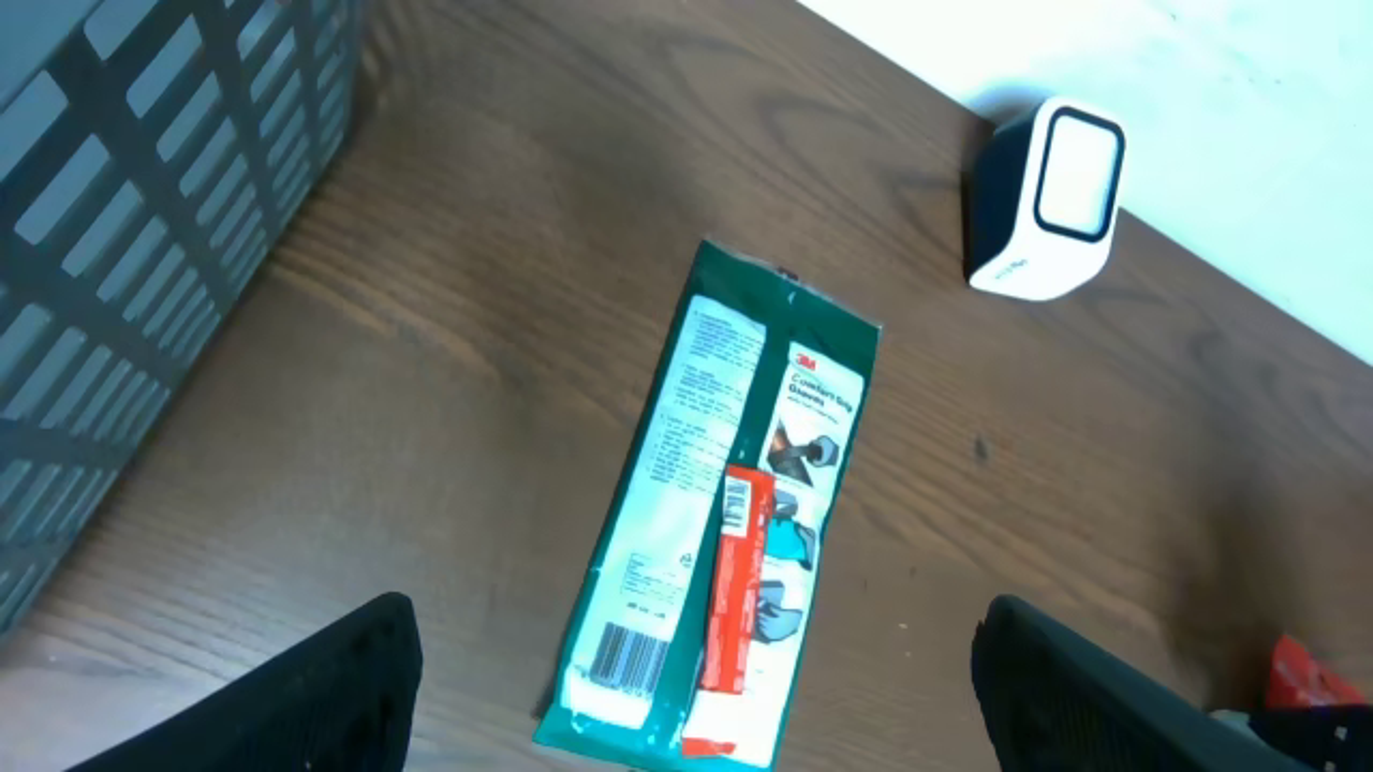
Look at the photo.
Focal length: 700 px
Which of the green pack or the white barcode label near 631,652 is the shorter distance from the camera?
The white barcode label.
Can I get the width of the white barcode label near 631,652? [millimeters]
36 millimetres.
